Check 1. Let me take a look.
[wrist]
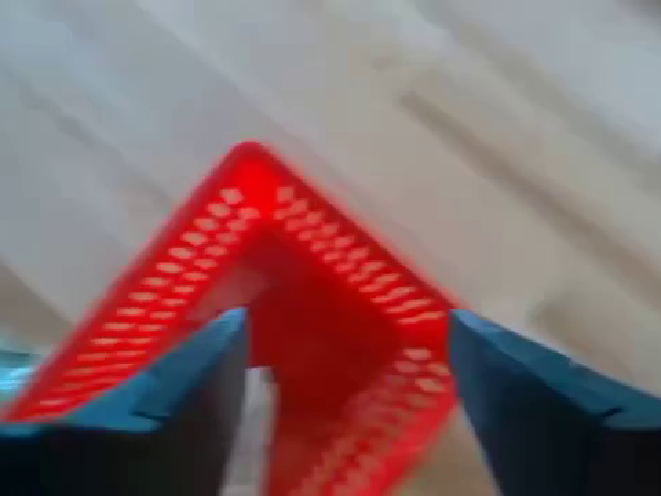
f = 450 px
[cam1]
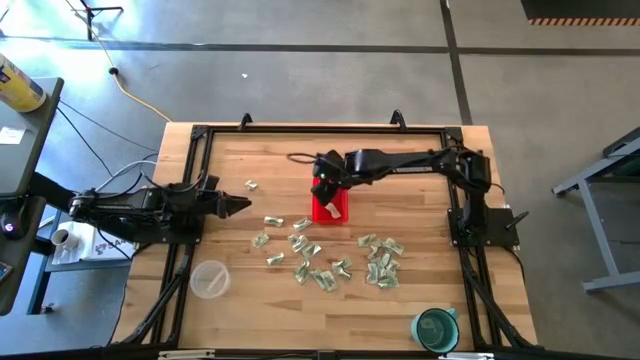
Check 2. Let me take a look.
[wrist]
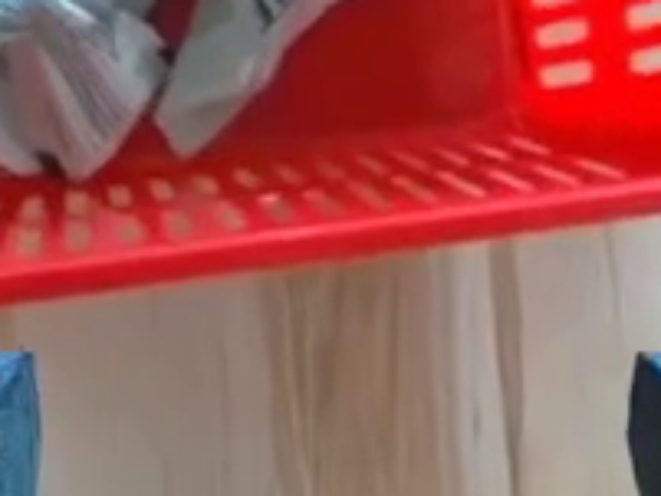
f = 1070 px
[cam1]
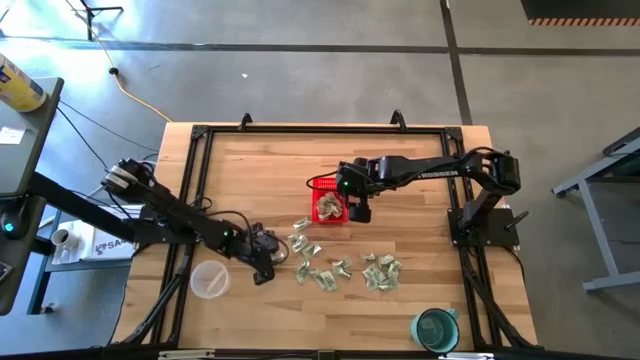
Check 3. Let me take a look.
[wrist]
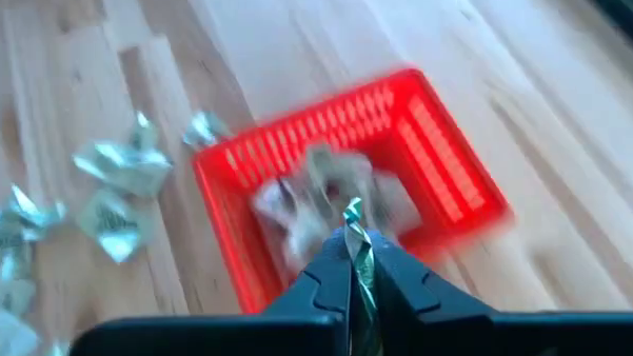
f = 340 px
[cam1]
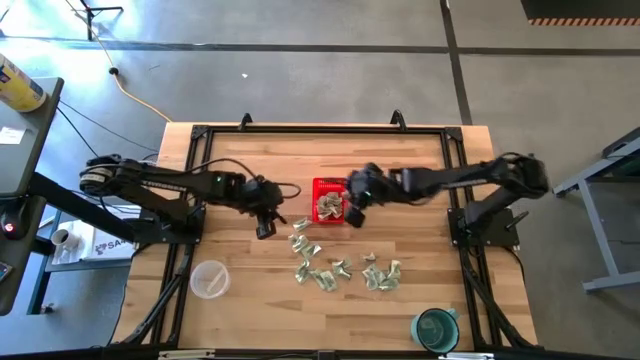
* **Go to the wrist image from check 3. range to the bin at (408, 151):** 24 cm.
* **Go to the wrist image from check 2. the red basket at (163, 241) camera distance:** 13 cm.
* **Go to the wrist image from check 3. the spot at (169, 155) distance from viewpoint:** 26 cm.
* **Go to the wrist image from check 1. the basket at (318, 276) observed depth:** 20 cm.
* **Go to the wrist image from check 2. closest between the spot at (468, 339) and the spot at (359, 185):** The spot at (359, 185).
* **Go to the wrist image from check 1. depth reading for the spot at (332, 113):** 22 cm.
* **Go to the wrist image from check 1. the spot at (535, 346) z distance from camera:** 9 cm.
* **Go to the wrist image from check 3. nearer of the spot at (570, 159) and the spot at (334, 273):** The spot at (334, 273).
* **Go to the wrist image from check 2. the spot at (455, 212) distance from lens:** 14 cm.
